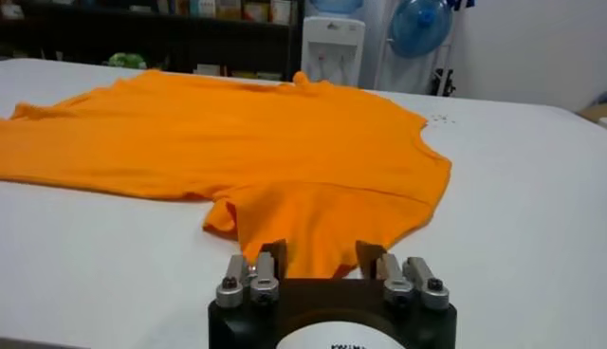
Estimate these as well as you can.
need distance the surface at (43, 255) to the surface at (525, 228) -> 0.39 m.
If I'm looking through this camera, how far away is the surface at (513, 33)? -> 1.70 m.
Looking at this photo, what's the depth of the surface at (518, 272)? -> 0.24 m.
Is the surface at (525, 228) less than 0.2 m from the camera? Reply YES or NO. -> NO.
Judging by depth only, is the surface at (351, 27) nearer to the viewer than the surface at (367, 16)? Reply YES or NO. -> YES.
